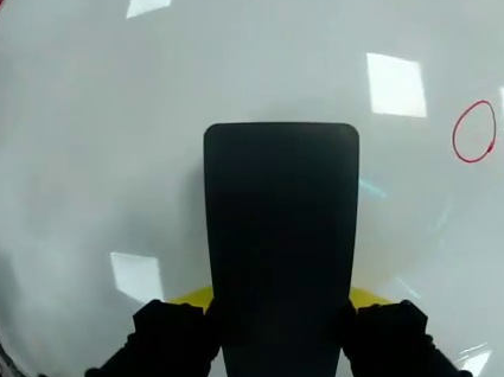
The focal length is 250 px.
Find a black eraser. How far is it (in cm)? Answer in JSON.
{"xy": [282, 241], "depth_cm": 8.0}
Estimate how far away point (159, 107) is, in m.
0.11
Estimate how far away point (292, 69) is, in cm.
10.4
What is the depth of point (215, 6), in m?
0.10
